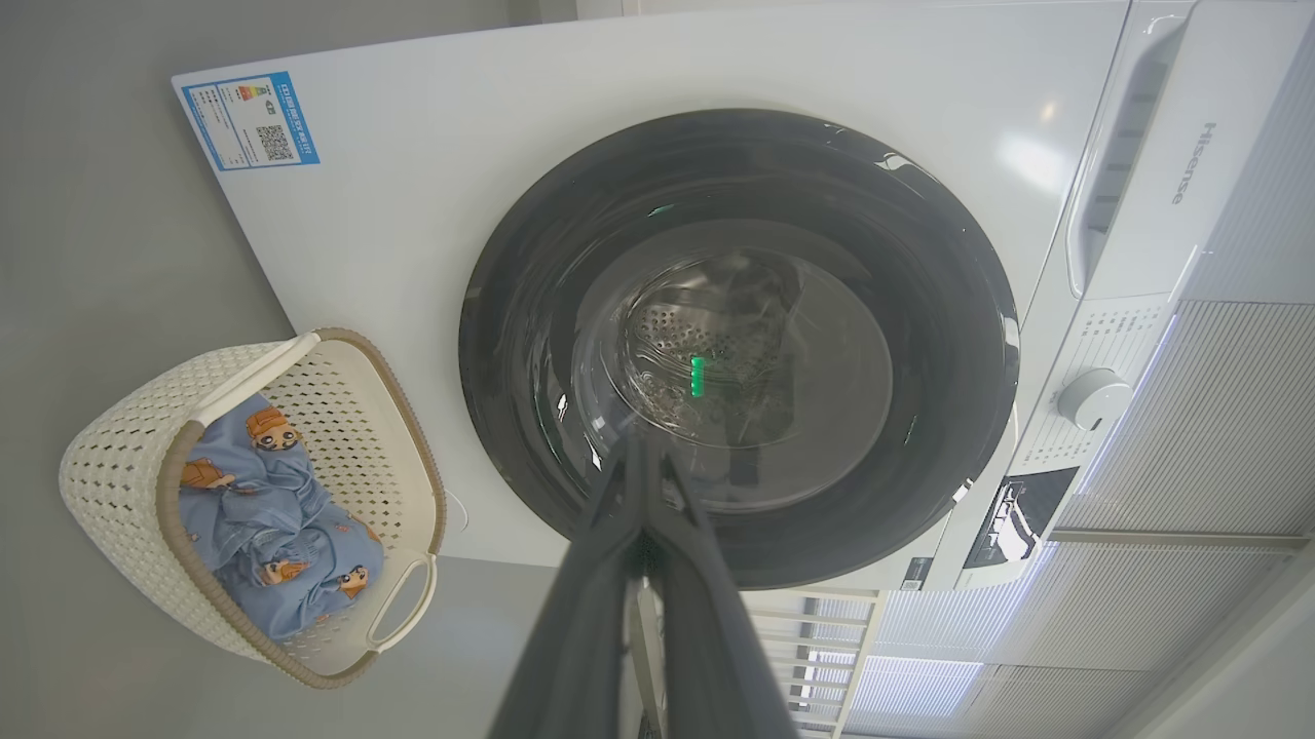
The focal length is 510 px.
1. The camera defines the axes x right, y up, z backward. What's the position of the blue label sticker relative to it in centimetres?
(-31.7, 19.5, -37.1)
